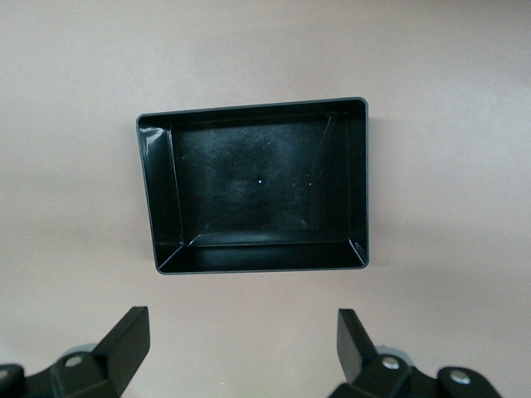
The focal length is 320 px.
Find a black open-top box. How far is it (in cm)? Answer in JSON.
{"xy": [257, 186], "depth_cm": 55.7}
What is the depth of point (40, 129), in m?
0.574
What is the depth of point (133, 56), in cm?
53.7
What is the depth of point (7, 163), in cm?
59.1
